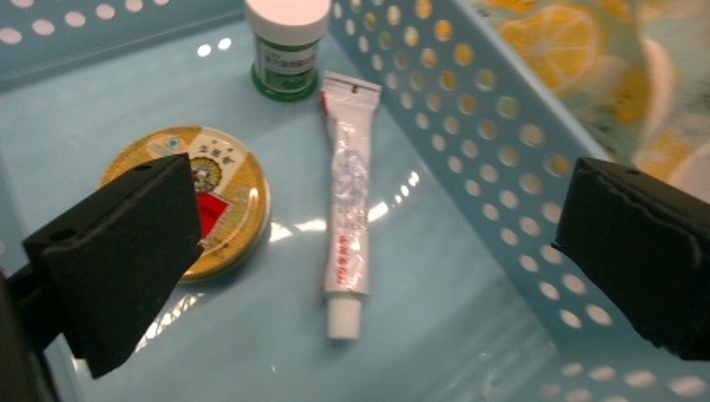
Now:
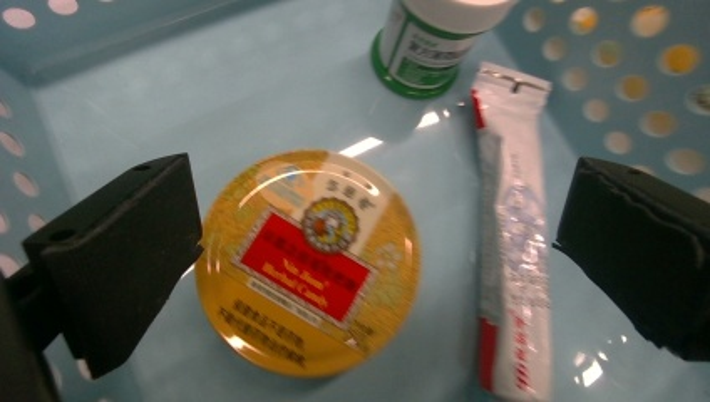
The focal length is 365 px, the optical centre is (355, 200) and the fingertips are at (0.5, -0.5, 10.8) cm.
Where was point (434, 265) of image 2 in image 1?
[293, 211]
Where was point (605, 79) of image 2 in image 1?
[405, 77]
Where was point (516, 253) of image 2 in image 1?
[343, 194]
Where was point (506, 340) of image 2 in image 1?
[332, 252]
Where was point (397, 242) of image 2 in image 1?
[249, 185]
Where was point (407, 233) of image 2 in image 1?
[257, 179]
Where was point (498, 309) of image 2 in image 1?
[328, 231]
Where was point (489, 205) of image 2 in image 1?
[331, 167]
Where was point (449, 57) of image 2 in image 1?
[295, 66]
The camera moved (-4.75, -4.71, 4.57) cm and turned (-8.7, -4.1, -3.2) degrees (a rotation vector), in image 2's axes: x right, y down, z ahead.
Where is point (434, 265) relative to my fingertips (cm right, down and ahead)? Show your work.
Match in image 1: (293, 211)
Lens distortion: small
Without the rotation = (293, 211) rotated by (8.7, 4.1, 3.2) degrees = (320, 153)
Shift in x = 320 - 434 = -114 px
Pixels from centre = 320 - 355 = -35 px
Depth = (focal length * move right - pixels from centre * move ahead) / shift = (365 * (-4.75) - (-35) * 4.57) / (-114) = (-1733.75 - (-159.95)) / (-114) = -1573.8 / (-114) = 13.8 cm
Right of the camera = (x - centre x) * depth / focal length = (434 - 355) * 13.8 / 365 = 3.0 cm
Down from the camera = (y - centre y) * depth / focal length = (265 - 200) * 13.8 / 365 = 2.5 cm
From the fingertips = (right, down, depth) - fingertips = (3.0, 2.5, 13.8) - (0.5, -0.5, 10.8) = (2.5, 3.0, 3.0) cm
Between the fingers? no
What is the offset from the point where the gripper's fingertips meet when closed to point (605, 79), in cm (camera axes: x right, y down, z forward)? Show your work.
Match in image 1: (405, 77)
Lens distortion: small
Without the rotation = (405, 77) rotated by (8.7, 4.1, 3.2) degrees = (445, 13)
Shift in x = 445 - 605 = -160 px
Pixels from centre = 445 - 355 = 90 px
Depth = (focal length * move right - pixels from centre * move ahead) / shift = (365 * (-4.75) - 90 * 4.57) / (-160) = (-1733.75 - 411.3) / (-160) = -2145.05 / (-160) = 13.4 cm
Right of the camera = (x - centre x) * depth / focal length = (605 - 355) * 13.4 / 365 = 9.2 cm
Down from the camera = (y - centre y) * depth / focal length = (79 - 200) * 13.4 / 365 = -4.4 cm
From the fingertips = (right, down, depth) - fingertips = (9.2, -4.4, 13.4) - (0.5, -0.5, 10.8) = (8.7, -3.9, 2.6) cm
Between the fingers? no
